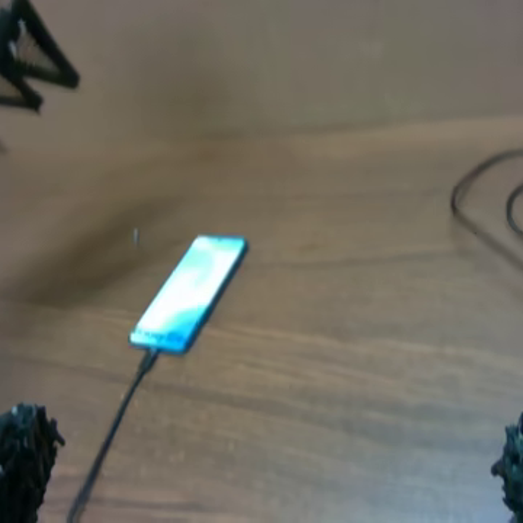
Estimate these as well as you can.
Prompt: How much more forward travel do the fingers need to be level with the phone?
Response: 359 mm

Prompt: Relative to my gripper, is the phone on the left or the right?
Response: Left

